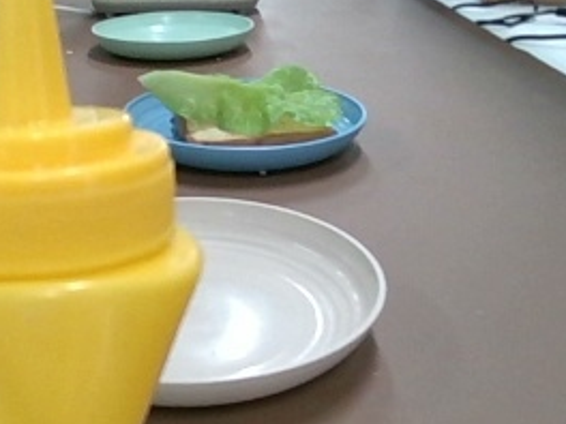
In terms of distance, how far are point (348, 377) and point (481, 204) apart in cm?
23.9

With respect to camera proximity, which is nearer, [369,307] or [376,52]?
[369,307]

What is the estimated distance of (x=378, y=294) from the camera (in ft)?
1.345

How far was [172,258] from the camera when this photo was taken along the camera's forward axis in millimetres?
107

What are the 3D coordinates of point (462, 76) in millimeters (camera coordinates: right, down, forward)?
(182, -141, 917)

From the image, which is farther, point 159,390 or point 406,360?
point 406,360

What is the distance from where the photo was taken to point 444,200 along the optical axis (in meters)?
0.596

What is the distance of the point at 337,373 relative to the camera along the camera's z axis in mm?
392

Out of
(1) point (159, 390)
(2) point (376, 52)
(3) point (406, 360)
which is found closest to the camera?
(1) point (159, 390)

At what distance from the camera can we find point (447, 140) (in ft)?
2.352

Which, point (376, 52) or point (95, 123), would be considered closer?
point (95, 123)

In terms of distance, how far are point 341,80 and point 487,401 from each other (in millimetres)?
557

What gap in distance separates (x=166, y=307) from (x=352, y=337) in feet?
0.898

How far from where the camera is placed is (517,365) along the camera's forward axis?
40.8 centimetres

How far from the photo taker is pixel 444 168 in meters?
0.656

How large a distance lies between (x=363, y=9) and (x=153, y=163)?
1.222 meters

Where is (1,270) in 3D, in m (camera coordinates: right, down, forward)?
(-0.033, 0.007, 0.094)

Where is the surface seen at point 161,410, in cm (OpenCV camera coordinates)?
(-5.3, 8.7, 35.8)

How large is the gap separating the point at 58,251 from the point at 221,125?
0.567m

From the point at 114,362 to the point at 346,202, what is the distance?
1.612 ft

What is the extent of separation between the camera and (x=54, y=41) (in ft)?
0.344

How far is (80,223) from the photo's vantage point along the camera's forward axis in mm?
97

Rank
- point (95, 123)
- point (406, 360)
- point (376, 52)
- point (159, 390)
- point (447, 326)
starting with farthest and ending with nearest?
point (376, 52) → point (447, 326) → point (406, 360) → point (159, 390) → point (95, 123)
